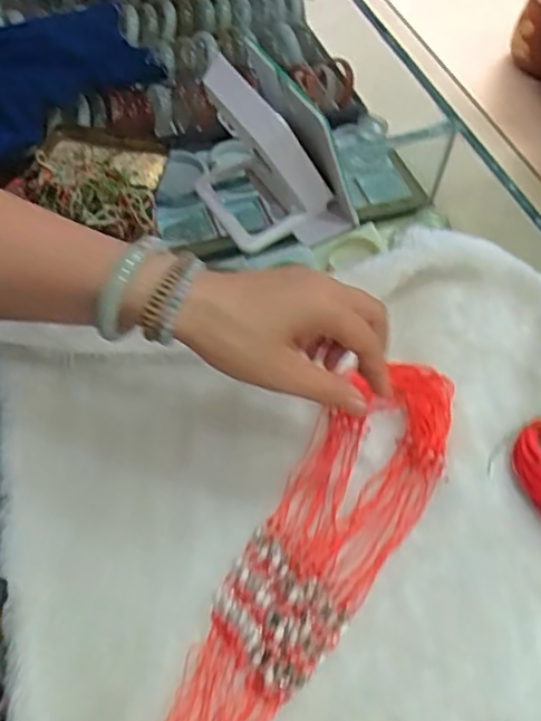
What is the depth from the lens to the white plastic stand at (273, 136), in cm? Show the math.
Edge pixels: (249, 43), (314, 244)
Physical size across the line of sight ≈ 17.7 cm
Size in pixels = √((314 - 249)² + (244 - 43)²) = 211 px
Focal length ≈ 720 px
Distance from the camera = focal length × physical size / size in pixels = 720 × 17.7 / 211 = 60.4 cm
